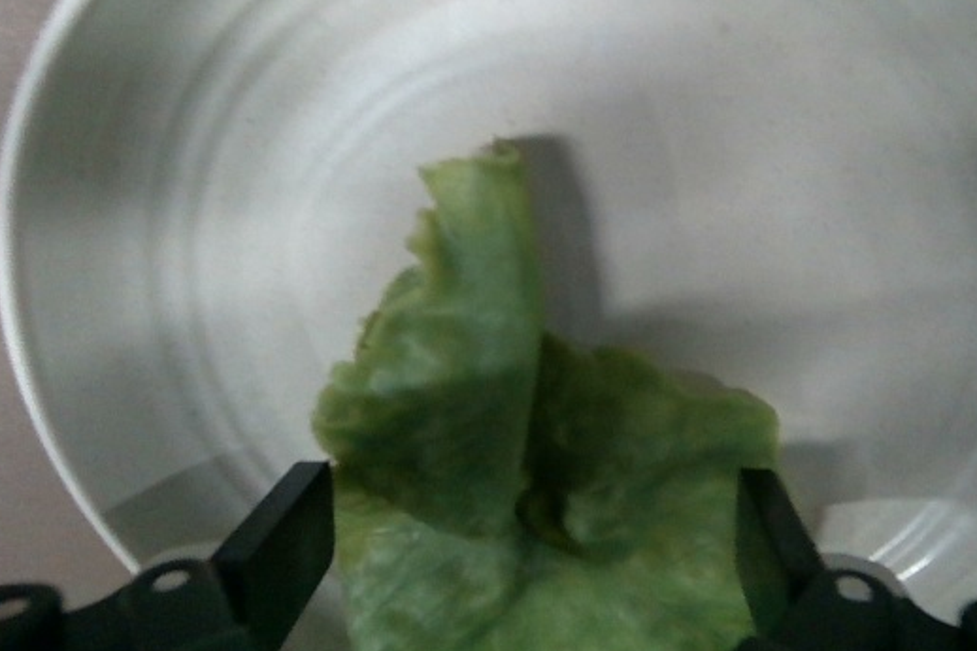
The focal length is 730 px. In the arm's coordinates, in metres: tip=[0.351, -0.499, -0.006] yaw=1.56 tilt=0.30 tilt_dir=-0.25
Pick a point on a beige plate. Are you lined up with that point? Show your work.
Beige plate: at (821, 146)
Where the gripper would land: (535, 507)
Offset right in the picture ≈ 0.053 m
Offset up in the picture ≈ 0.085 m
Picture right, in the arm's axes = (cos(yaw), sin(yaw)) = (cos(1.56), sin(1.56)) = (0.011, 1.000)
Picture up, in the arm's axes = (-sin(yaw), cos(yaw)) = (-1.000, 0.011)
Move = offset right · picture right + offset up · picture up = 0.053 · (0.011, 1.000) + 0.085 · (-1.000, 0.011) = (-0.084, 0.054) m
Goal = tip + move = (0.351, -0.499) + (-0.084, 0.054) = (0.267, -0.445) m
Distance to move = √((-0.084)² + 0.054²) = 0.100 m
Lined up (within 0.02 m)? 0.100 ≥ 0.02, so no
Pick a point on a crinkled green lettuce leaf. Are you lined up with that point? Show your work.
Crinkled green lettuce leaf: at (536, 468)
Where the gripper would land: (535, 507)
Offset right in the picture ≈ 0.003 m
Offset up in the picture ≈ 0.023 m
Picture right, in the arm's axes = (cos(yaw), sin(yaw)) = (cos(1.56), sin(1.56)) = (0.011, 1.000)
Picture up, in the arm's axes = (-sin(yaw), cos(yaw)) = (-1.000, 0.011)
Move = offset right · picture right + offset up · picture up = 0.003 · (0.011, 1.000) + 0.023 · (-1.000, 0.011) = (-0.023, 0.003) m
Goal = tip + move = (0.351, -0.499) + (-0.023, 0.003) = (0.328, -0.496) m
Distance to move = √((-0.023)² + 0.003²) = 0.023 m
Lined up (within 0.02 m)? 0.023 ≥ 0.02, so no
